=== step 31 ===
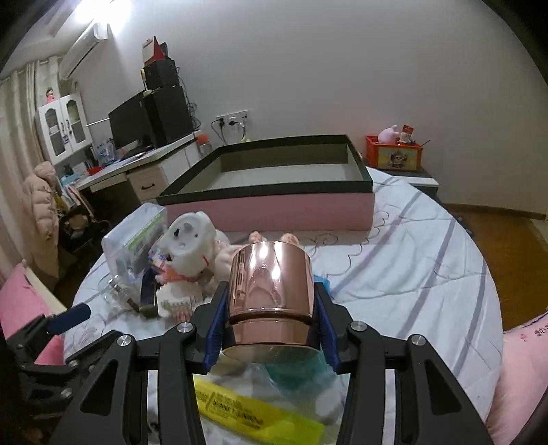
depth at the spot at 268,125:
49 inches
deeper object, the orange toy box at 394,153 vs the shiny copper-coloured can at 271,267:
the orange toy box
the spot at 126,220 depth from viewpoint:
7 inches
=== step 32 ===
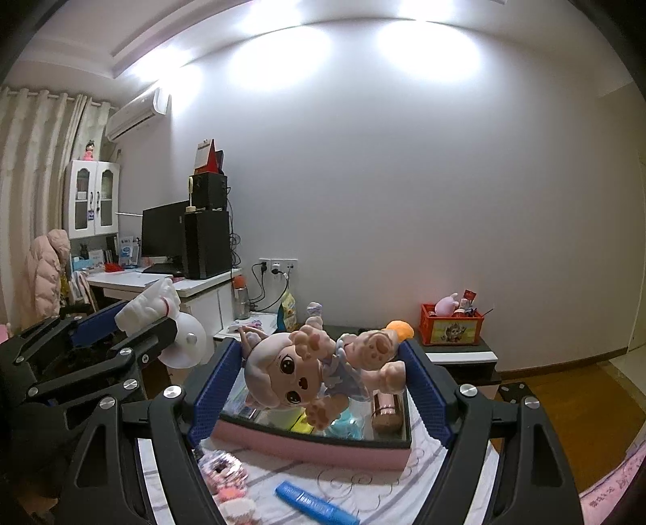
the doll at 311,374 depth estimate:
4 inches
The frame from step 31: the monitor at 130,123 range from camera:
47 inches
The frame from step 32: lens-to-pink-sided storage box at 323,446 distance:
10 inches
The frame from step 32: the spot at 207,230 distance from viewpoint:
49 inches
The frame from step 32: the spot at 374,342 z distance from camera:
4 inches
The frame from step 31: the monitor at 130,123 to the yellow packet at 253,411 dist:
71 inches
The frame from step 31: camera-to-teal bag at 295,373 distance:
4 inches
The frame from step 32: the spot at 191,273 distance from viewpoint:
48 inches
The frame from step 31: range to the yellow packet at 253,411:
4 inches
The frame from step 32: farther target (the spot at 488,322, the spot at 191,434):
the spot at 488,322
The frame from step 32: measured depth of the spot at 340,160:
50 inches
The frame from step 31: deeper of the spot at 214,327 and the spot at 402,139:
the spot at 402,139
